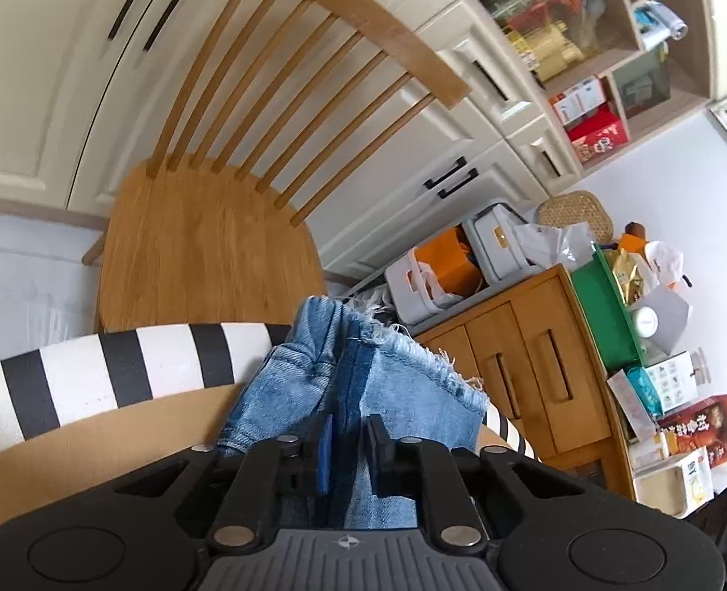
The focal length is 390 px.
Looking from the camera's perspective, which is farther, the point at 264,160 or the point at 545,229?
the point at 545,229

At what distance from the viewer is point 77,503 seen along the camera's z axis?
0.170ft

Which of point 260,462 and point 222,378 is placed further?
point 222,378

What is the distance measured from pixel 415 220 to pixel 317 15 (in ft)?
2.29

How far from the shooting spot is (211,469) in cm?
8.0

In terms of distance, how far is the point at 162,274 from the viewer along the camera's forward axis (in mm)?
501

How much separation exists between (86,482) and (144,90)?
0.71m

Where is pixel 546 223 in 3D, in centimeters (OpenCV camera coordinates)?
(58.6, -24.1, 112.4)

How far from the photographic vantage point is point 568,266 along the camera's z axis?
32.99 inches

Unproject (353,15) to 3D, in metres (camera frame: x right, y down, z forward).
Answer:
(-0.012, -0.466, 0.514)

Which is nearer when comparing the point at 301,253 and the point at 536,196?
the point at 301,253

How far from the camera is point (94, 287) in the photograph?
0.74 meters

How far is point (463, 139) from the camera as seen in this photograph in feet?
2.91

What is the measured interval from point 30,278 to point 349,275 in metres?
0.97

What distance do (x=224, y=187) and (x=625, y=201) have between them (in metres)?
1.18

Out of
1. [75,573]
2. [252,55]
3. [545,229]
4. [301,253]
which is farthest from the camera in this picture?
[545,229]

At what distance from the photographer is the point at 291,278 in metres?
0.69

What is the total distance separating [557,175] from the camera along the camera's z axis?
107.0cm

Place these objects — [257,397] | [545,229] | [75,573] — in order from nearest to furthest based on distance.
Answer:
[75,573] → [257,397] → [545,229]

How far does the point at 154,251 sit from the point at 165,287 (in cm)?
6.2

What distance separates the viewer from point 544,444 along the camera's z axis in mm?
743

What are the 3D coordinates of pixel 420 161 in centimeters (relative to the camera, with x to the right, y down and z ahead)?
(14.4, -34.1, 93.0)

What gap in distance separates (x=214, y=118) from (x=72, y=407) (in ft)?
2.20
